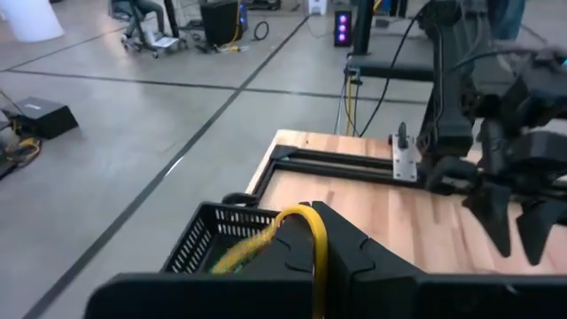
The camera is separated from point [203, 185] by 1.920 metres.
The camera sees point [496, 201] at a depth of 0.328 metres.
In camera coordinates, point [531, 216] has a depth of 0.334 metres.
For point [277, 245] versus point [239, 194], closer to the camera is point [277, 245].
